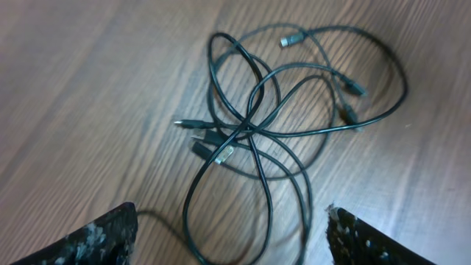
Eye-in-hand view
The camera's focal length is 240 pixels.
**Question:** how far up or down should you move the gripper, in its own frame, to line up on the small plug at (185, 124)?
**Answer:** Down 3.3 cm.

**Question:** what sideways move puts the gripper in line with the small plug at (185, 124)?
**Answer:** Left 5.4 cm.

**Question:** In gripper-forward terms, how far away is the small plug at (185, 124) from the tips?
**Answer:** 16.5 cm.

